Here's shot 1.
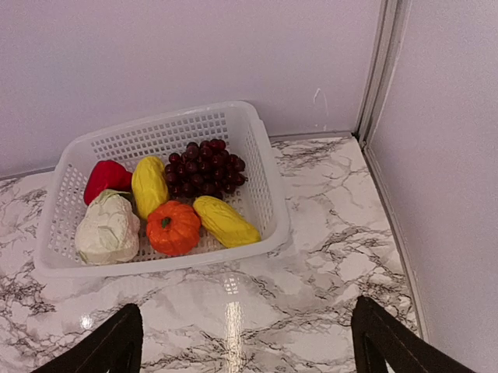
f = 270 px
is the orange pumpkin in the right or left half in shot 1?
left
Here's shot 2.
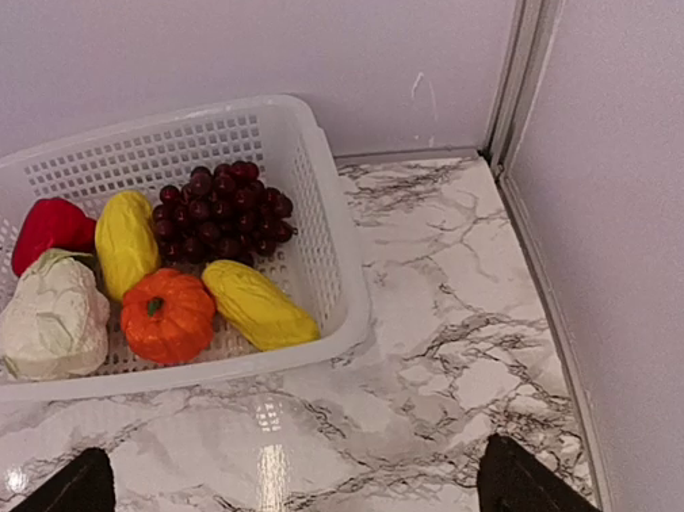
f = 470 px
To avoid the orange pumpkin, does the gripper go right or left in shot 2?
right
